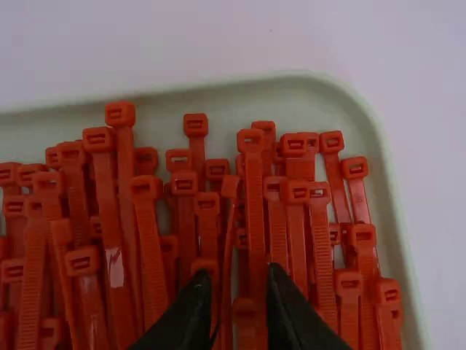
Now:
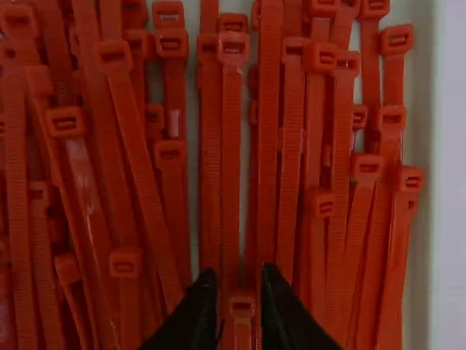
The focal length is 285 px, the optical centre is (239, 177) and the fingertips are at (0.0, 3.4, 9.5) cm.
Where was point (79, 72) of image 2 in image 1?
[95, 217]
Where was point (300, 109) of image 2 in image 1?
[283, 236]
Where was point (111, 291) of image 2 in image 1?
out of view
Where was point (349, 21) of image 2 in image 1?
[312, 156]
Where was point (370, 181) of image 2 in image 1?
[354, 296]
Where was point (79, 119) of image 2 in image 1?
[92, 259]
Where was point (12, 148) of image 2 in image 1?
[28, 289]
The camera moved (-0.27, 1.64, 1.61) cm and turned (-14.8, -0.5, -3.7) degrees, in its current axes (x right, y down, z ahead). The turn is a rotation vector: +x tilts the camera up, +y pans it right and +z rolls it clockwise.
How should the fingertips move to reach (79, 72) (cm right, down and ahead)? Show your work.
Same point in image 1: (95, 217)
Lens distortion: small
With the camera's turn undone = (95, 217) rotated by (14.8, 0.5, 3.7) degrees = (98, 134)
Parallax in y = 134 − 72 = 62 px
Pixels from centre = 134 − 177 = -43 px
Depth = (focal length × move down − pixels from centre × move ahead) / parallax = (285 × 1.64 − (-43) × 1.61) / 62 = (467.4 − (-69.23)) / 62 = 536.63 / 62 = 8.7 cm
Right of the camera = (x − centre x) × depth / focal length = (79 − 239) × 8.7 / 285 = -4.9 cm
Down from the camera = (y − centre y) × depth / focal length = (72 − 177) × 8.7 / 285 = -3.2 cm
From the fingertips = (right, down, depth) − fingertips = (-4.9, -3.2, 8.7) − (0.0, 3.4, 9.5) = (-4.9, -6.6, -0.8) cm
Would closing now pinch that exact spot? no
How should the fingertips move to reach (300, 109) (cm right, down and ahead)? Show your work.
Same point in image 1: (283, 236)
Lens distortion: small
With the camera's turn undone = (283, 236) rotated by (14.8, 0.5, 3.7) degrees = (283, 164)
Parallax in y = 164 − 109 = 55 px
Pixels from centre = 164 − 177 = -13 px
Depth = (focal length × move down − pixels from centre × move ahead) / parallax = (285 × 1.64 − (-13) × 1.61) / 55 = (467.4 − (-20.93)) / 55 = 488.33 / 55 = 8.9 cm
Right of the camera = (x − centre x) × depth / focal length = (300 − 239) × 8.9 / 285 = 1.9 cm
Down from the camera = (y − centre y) × depth / focal length = (109 − 177) × 8.9 / 285 = -2.1 cm
From the fingertips = (right, down, depth) − fingertips = (1.9, -2.1, 8.9) − (0.0, 3.4, 9.5) = (1.9, -5.5, -0.6) cm
Would closing now pinch that exact spot? no
